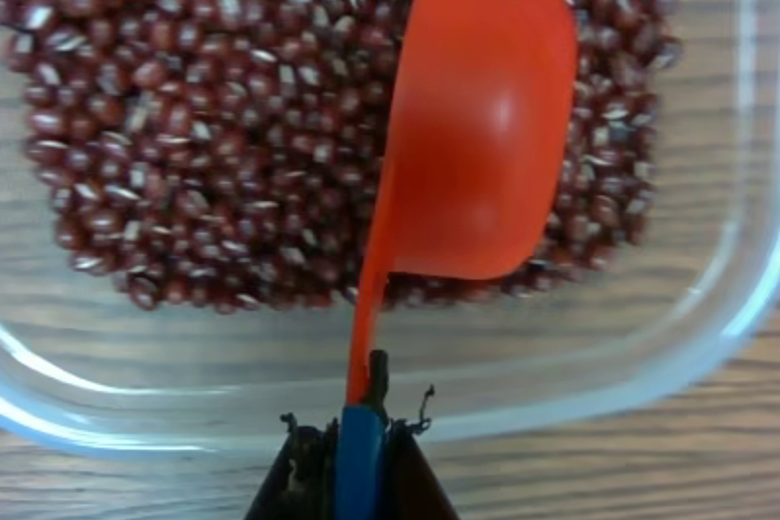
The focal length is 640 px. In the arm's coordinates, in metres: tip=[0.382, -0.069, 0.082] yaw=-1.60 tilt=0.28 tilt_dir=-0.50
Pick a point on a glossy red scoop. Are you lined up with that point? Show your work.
Glossy red scoop: pixel (485, 73)
Going straight down, the gripper lands at: (330, 298)
Offset right in the picture: about 0.023 m
Offset up in the picture: about 0.059 m
Picture right, in the arm's axes = (cos(yaw), sin(yaw)) = (cos(-1.60), sin(-1.60)) = (-0.029, -1.000)
Picture up, in the arm's axes = (-sin(yaw), cos(yaw)) = (1.000, -0.029)
Move = offset right * picture right + offset up * picture up = 0.023 * (-0.029, -1.000) + 0.059 * (1.000, -0.029) = (0.058, -0.025) m
Goal = tip + move = (0.382, -0.069) + (0.058, -0.025) = (0.440, -0.094) m
Distance to move = sqrt(0.058^2 + (-0.025)^2) = 0.063 m
Lined up (within 0.02 m)? 0.063 >= 0.02, so no
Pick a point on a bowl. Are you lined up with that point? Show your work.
Bowl: pixel (108, 378)
Going straight down, the gripper lands at: (330, 298)
Offset right in the picture: about -0.063 m
Offset up in the picture: about -0.022 m
Picture right, in the arm's axes = (cos(yaw), sin(yaw)) = (cos(-1.60), sin(-1.60)) = (-0.029, -1.000)
Picture up, in the arm's axes = (-sin(yaw), cos(yaw)) = (1.000, -0.029)
Move = offset right * picture right + offset up * picture up = -0.063 * (-0.029, -1.000) + (-0.022) * (1.000, -0.029) = (-0.020, 0.064) m
Goal = tip + move = (0.382, -0.069) + (-0.020, 0.064) = (0.362, -0.005) m
Distance to move = sqrt((-0.020)^2 + 0.064^2) = 0.067 m
Lined up (within 0.02 m)? 0.067 >= 0.02, so no
